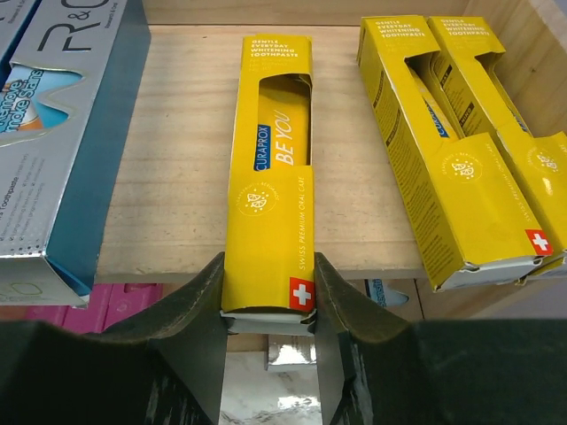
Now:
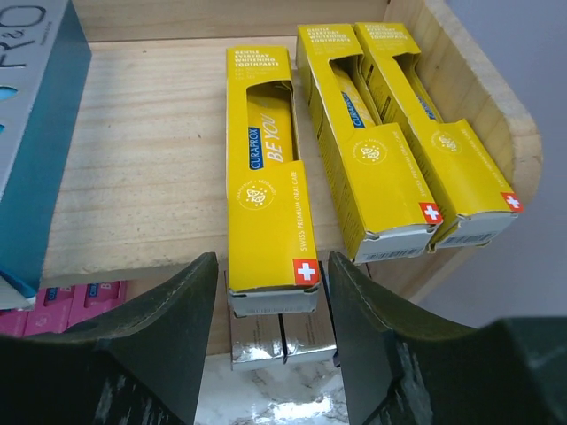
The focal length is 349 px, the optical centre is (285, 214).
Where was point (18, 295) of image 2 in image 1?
[72, 293]
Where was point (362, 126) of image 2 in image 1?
[446, 135]
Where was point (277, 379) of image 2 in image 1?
[303, 377]
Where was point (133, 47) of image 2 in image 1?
[193, 32]
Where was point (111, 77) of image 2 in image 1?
[170, 63]
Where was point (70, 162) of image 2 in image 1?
[127, 152]
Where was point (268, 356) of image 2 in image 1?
[305, 360]
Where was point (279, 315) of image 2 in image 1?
hidden
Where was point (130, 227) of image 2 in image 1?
[186, 227]
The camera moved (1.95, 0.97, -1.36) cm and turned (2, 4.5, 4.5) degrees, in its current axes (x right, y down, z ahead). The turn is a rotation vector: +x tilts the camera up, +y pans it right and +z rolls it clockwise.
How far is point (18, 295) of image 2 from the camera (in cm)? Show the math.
In image 1: (72, 293)
Lens distortion: small
With the camera's turn undone = (72, 293) rotated by (-2, -4.5, -4.5) degrees = (38, 329)
Parallax in y = 329 - 295 = 34 px
Pixels from centre = 329 - 214 = 115 px
Depth = (focal length × move down - pixels from centre × move ahead) / parallax = (349 × 0.97 - 115 × (-1.36)) / 34 = (338.53 - (-156.4)) / 34 = 494.93 / 34 = 14.6 cm
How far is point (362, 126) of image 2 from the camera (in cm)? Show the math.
In image 1: (446, 135)
Lens distortion: small
With the camera's turn undone = (446, 135) rotated by (-2, -4.5, -4.5) degrees = (407, 139)
Parallax in x = 407 - 362 = 45 px
Pixels from centre = 407 - 285 = 122 px
Depth = (focal length × move right - pixels from centre × move ahead) / parallax = (349 × 1.95 - 122 × (-1.36)) / 45 = (680.55 - (-165.92)) / 45 = 846.47 / 45 = 18.8 cm
